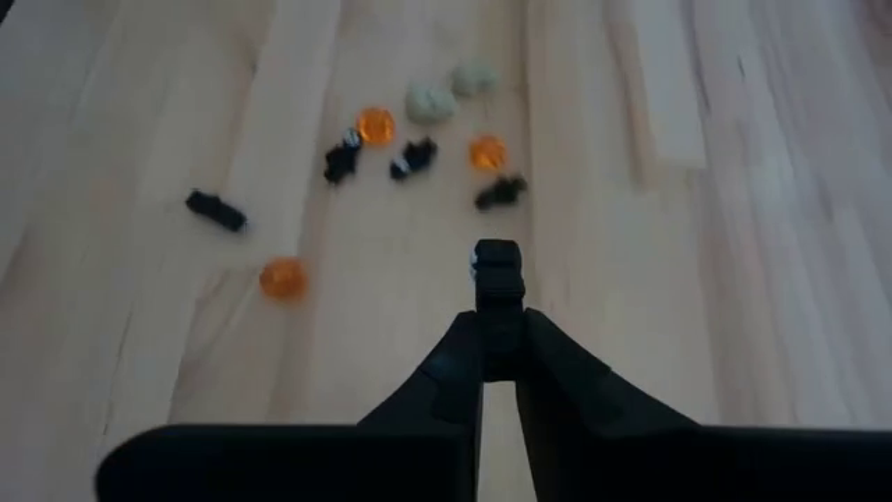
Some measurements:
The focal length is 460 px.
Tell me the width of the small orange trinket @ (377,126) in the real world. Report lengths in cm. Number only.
2.3

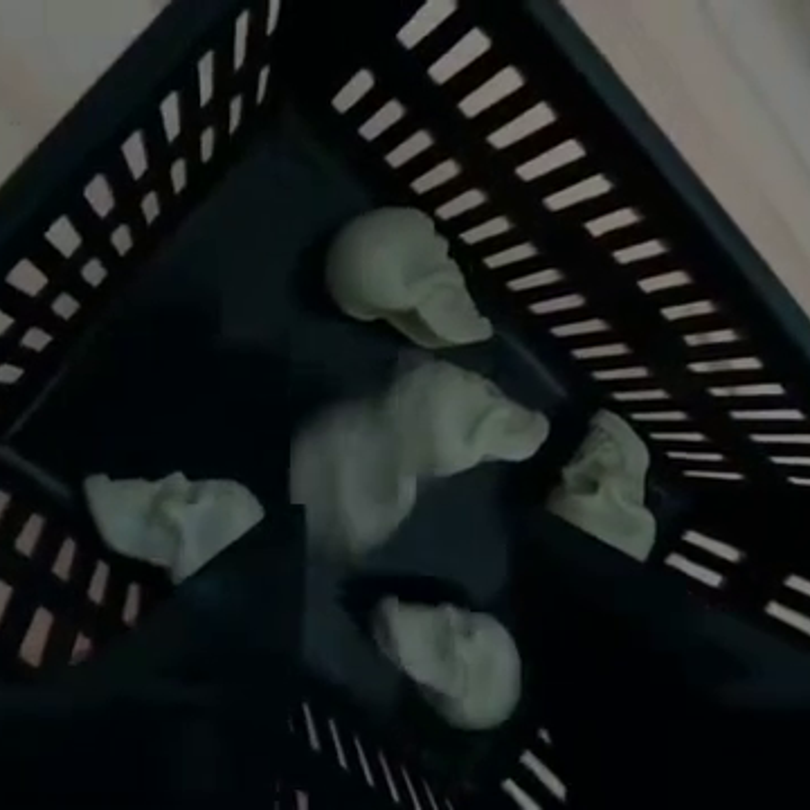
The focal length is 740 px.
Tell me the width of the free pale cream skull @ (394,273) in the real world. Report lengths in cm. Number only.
2.1

